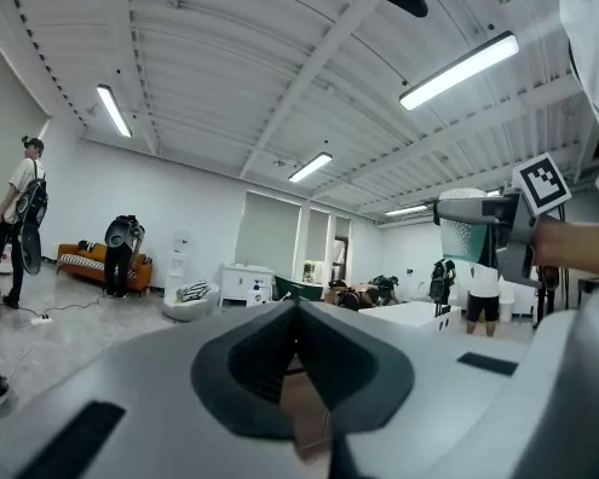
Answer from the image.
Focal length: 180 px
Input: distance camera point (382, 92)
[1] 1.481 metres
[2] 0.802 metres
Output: 1
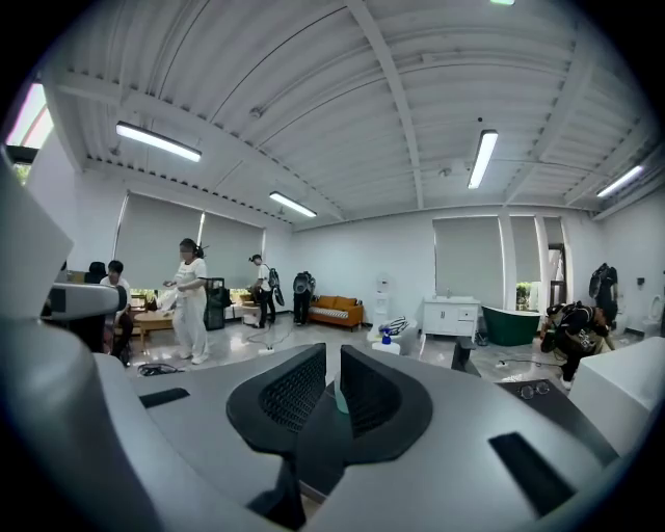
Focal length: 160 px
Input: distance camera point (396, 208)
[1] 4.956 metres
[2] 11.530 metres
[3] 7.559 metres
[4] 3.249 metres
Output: 4
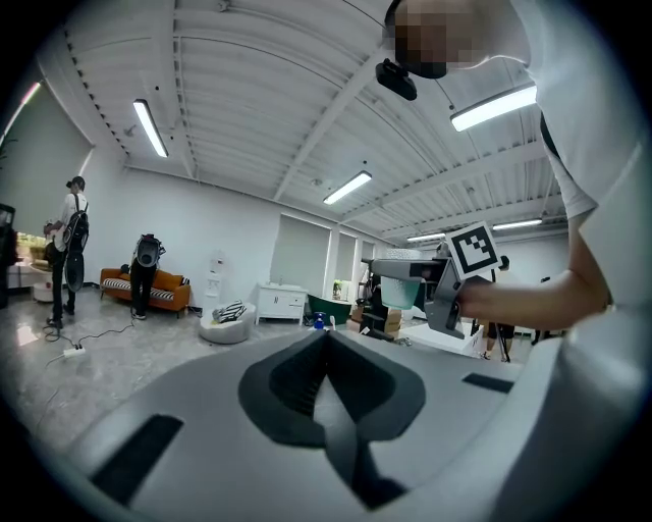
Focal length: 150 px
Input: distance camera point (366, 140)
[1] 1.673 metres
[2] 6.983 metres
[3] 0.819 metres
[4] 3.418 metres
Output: 1
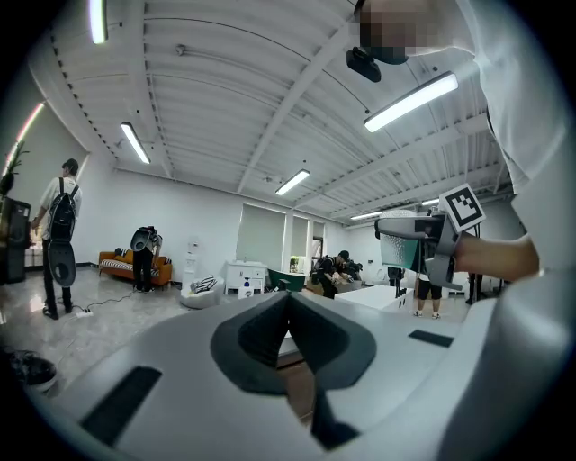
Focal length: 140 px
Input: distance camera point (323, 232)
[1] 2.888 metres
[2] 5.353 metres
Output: 2
